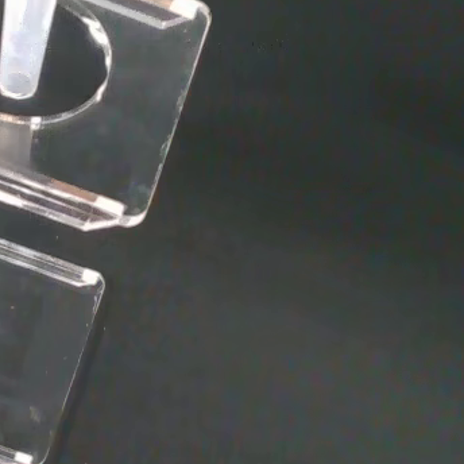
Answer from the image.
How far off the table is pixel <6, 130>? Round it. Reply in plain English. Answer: Measured up from the table, pixel <6, 130> is at 18 cm.
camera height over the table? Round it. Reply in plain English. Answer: The camera is 34 cm above the table.
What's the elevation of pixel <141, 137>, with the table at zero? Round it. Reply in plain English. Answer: Pixel <141, 137> is 19 cm above the table.
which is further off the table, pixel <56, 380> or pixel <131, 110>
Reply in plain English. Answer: The one that's higher is pixel <131, 110>.
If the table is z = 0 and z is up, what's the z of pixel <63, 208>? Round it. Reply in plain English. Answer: Relative to the table, the height of pixel <63, 208> is 18 cm.
